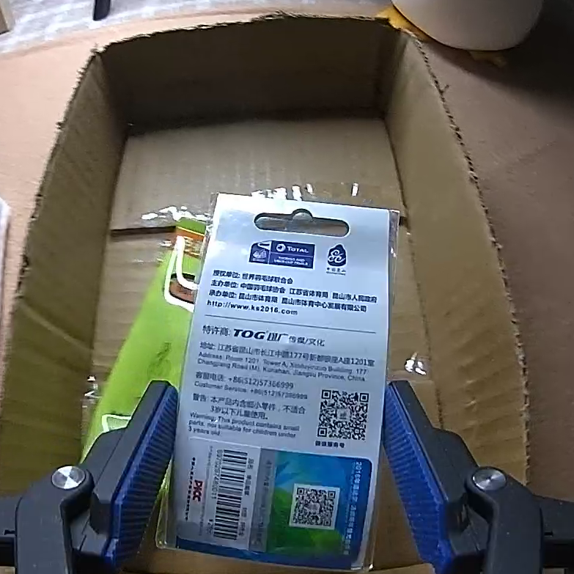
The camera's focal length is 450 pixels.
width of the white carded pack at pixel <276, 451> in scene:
5.3 cm
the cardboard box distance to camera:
25.4 cm
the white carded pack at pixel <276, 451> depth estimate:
10.8 cm
